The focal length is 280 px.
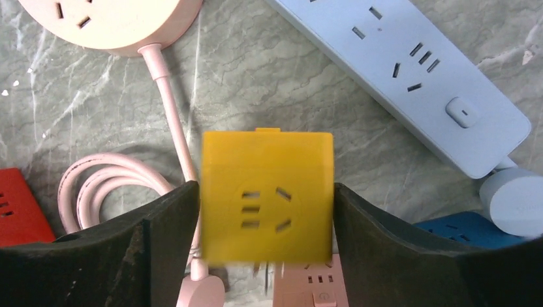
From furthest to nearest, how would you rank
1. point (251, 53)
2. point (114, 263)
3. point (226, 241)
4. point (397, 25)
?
point (251, 53) → point (397, 25) → point (226, 241) → point (114, 263)

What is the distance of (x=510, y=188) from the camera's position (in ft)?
0.499

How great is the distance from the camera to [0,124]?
193 millimetres

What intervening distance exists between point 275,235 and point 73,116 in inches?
6.38

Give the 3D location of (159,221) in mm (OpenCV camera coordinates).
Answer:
(-39, 24, 99)

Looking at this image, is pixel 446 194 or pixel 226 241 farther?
pixel 446 194

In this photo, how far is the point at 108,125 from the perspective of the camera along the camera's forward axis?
0.190m

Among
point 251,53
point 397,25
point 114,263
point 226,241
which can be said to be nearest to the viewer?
point 114,263

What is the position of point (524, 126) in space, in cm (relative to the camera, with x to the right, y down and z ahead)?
(13.9, -1.5, 15.1)

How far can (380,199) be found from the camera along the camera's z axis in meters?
0.188

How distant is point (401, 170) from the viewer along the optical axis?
0.188 meters

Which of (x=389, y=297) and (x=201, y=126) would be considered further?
(x=201, y=126)

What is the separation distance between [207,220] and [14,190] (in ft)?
0.504

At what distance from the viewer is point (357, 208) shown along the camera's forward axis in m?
0.103

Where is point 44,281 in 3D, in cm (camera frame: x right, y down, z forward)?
(-4.2, 2.4, 5.3)

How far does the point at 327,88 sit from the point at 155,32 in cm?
10.5

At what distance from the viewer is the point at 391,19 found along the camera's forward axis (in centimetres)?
14.3

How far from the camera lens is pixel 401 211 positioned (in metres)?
0.194

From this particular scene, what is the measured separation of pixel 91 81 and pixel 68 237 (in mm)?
141

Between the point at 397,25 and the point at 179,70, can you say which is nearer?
the point at 397,25

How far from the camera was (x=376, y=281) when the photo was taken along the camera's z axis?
82 mm

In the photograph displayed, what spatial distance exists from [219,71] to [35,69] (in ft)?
0.398

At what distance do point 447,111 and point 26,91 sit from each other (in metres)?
0.261
